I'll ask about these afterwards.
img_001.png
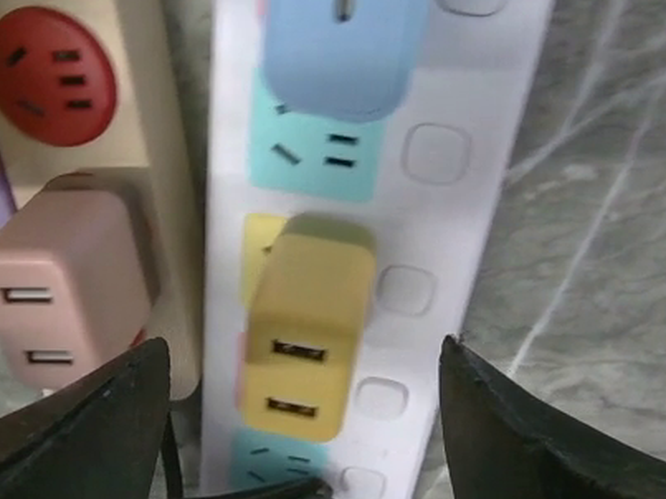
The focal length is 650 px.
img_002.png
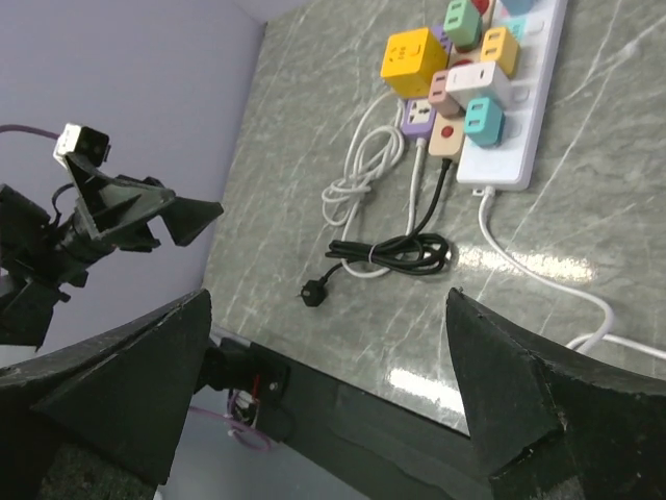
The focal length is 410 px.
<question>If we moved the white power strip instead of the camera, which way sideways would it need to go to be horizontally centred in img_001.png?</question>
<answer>left</answer>
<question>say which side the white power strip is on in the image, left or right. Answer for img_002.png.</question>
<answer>right</answer>
